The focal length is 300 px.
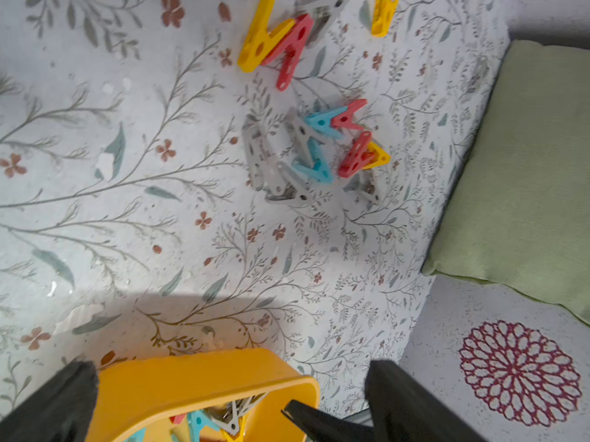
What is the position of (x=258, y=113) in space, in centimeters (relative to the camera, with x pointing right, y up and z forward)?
(-3.1, 8.3, 23.9)

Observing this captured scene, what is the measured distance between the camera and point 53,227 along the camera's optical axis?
0.495ft

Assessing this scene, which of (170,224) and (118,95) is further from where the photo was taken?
(170,224)

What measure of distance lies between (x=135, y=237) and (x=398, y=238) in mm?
423

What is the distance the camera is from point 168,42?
0.557 ft

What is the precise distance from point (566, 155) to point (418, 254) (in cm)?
24.7

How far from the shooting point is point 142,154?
178mm

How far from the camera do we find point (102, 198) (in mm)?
167

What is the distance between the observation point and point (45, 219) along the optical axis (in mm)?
147

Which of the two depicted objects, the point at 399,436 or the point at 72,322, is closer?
the point at 399,436

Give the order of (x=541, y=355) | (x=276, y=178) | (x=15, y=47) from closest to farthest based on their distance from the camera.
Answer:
(x=15, y=47) < (x=276, y=178) < (x=541, y=355)

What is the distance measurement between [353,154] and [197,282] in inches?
8.30

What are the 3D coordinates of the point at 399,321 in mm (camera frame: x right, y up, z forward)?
(199, -185, 646)

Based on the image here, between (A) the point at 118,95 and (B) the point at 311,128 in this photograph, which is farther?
(B) the point at 311,128

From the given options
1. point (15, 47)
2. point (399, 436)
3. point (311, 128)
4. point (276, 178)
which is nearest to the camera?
point (399, 436)

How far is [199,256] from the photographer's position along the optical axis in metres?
0.24

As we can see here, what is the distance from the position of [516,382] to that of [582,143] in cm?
43.3

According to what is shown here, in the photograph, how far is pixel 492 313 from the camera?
71.9 cm

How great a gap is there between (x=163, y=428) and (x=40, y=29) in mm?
295

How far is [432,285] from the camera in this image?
2.531ft

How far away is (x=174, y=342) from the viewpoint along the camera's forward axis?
0.24 metres

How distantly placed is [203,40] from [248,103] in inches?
2.15

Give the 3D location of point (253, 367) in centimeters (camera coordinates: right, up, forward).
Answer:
(-4.0, -12.6, 27.4)
